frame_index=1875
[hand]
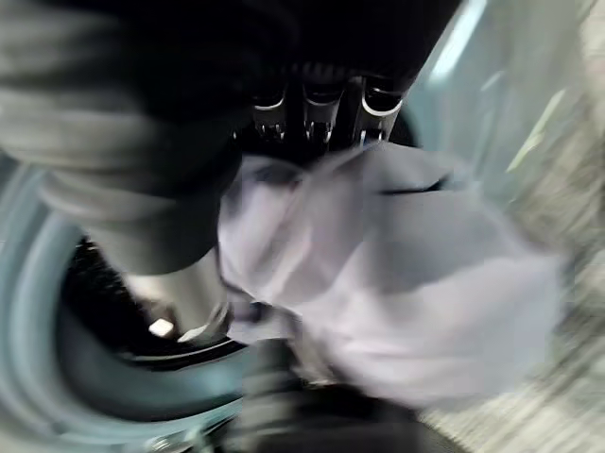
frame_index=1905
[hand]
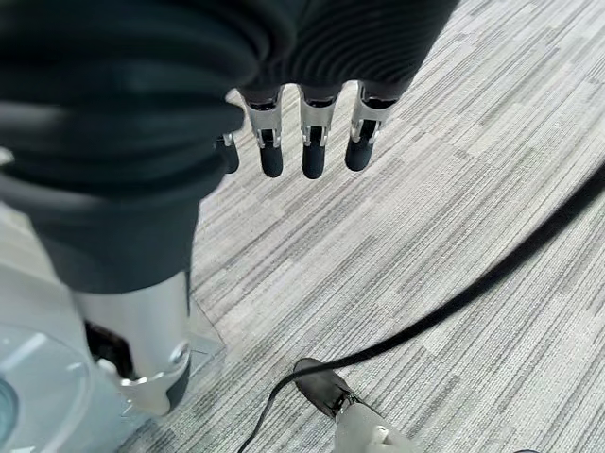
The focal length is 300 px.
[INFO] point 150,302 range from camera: 2.9in.
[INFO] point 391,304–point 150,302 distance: 24.0in.
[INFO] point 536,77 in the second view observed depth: 33.6in.
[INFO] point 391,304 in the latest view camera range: 24.4in.
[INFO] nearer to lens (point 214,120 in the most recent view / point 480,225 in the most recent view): Point 214,120 in the most recent view.
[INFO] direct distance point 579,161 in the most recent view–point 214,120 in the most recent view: 38.3in.
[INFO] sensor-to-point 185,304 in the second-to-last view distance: 3.1in.
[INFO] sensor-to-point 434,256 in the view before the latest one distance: 2.9in.
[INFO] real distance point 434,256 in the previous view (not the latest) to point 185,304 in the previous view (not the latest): 2.6in.
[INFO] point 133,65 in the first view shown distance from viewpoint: 1.5in.
